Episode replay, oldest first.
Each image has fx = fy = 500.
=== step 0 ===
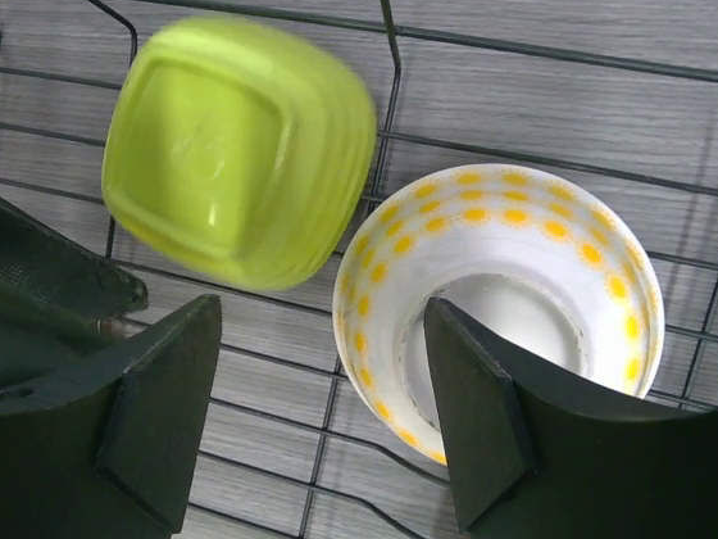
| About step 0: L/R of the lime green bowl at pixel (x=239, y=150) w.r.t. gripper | left |
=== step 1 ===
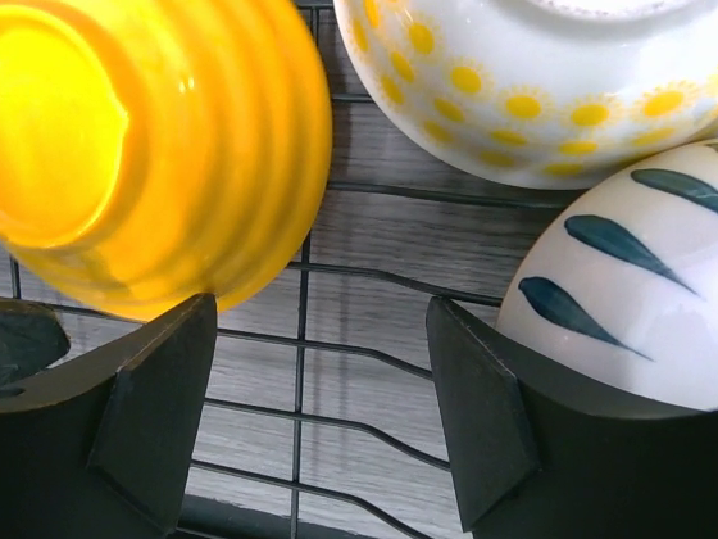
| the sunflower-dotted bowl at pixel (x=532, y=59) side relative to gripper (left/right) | right |
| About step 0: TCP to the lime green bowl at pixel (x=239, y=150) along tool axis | 2 inches |
